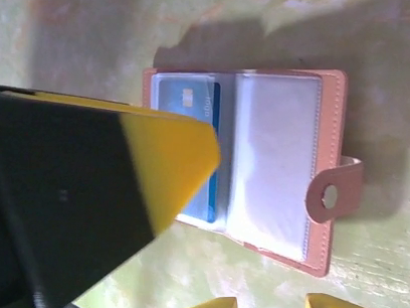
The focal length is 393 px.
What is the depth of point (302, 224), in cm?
20.4
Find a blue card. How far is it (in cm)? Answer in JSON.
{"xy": [200, 99], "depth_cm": 23.8}
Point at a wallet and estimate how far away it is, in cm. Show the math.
Position in the image: (276, 160)
Edges: (252, 248), (253, 69)
Size in the image = sqrt((253 - 252)**2 + (248 - 69)**2) = 179 px
Physical size ~ 10.2 cm
Depth = focal length * physical size / size in the image = 393 * 10.2 / 179 = 22.4 cm
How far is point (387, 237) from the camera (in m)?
0.20
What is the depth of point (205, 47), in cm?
25.1
